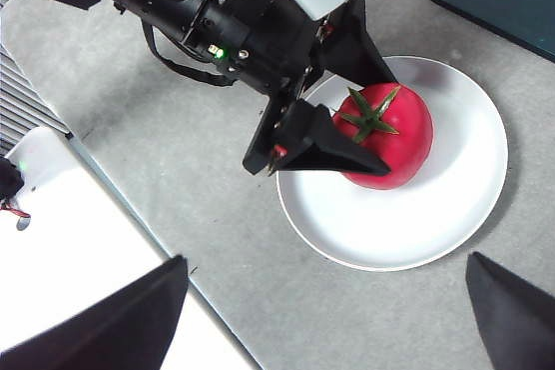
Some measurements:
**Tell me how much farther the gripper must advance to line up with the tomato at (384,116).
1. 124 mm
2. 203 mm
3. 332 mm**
2.

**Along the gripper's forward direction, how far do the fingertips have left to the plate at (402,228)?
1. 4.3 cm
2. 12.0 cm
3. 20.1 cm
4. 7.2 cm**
3.

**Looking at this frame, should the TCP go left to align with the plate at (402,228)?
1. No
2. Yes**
1.

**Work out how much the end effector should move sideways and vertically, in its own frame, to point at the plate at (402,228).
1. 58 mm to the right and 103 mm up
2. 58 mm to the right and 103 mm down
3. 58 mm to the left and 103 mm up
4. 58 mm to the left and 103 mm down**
2.

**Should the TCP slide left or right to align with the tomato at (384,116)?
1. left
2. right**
2.

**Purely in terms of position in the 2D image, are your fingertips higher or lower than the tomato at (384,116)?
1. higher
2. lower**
2.

